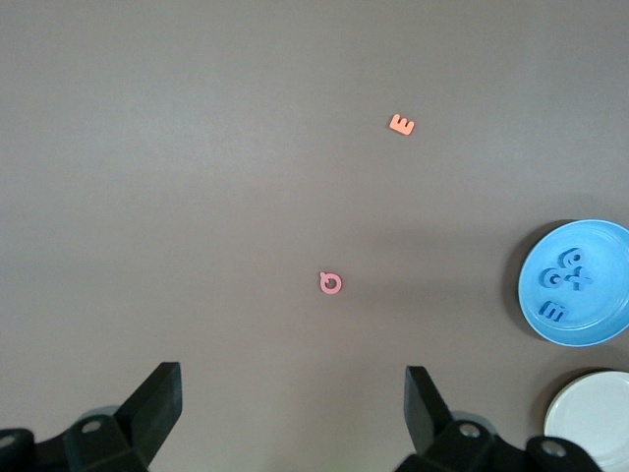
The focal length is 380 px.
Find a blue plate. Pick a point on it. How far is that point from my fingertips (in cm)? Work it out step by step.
Where the fingertips would meet: pixel (293, 384), depth ≈ 16.4 cm
Blue plate: pixel (573, 287), depth ≈ 58.6 cm
Ahead = object depth − fingertip depth = 58.6 − 16.4 = 42.2 cm
Right of the fingertips ≈ 40.7 cm
Down from the fingertips ≈ 1.1 cm
Straight-line distance = √(ahead² + right² + down²) = √(42.2² + 40.7² + 1.1²) = 58.6 cm
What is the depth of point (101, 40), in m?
0.541
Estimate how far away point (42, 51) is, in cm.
54.4
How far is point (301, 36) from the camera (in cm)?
53.8
